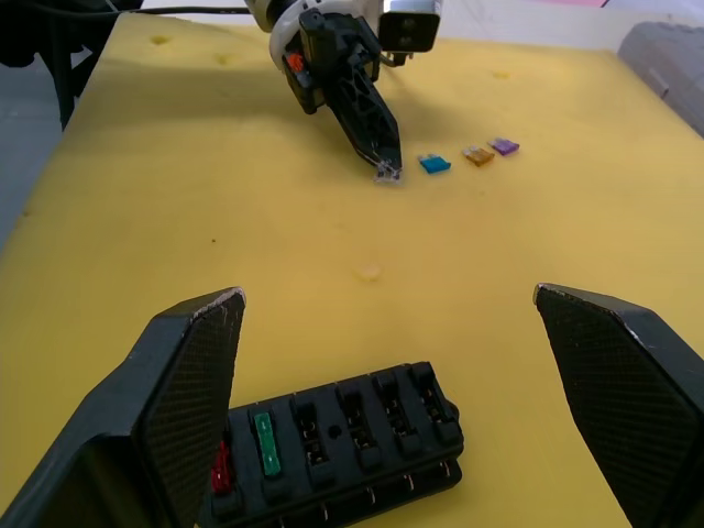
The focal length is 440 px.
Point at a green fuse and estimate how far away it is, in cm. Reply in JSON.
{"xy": [264, 459], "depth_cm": 14.1}
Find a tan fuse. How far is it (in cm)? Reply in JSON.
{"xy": [477, 155], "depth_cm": 31.3}
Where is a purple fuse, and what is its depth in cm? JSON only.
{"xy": [503, 146], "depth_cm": 32.4}
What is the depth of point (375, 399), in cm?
16.3
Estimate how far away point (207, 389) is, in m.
0.077
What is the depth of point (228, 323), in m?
0.091
